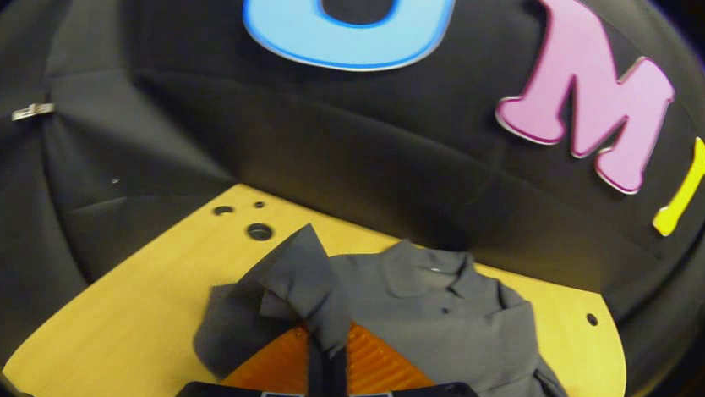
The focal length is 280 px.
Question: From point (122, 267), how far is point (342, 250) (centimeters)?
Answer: 39.1 cm

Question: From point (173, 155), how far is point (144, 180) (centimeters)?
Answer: 10.5 cm

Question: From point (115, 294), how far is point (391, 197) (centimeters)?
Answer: 48.9 cm

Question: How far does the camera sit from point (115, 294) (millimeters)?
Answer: 251 mm

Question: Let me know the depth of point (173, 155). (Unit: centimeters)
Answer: 51.4 cm

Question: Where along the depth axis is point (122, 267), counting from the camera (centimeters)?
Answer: 29.7 cm

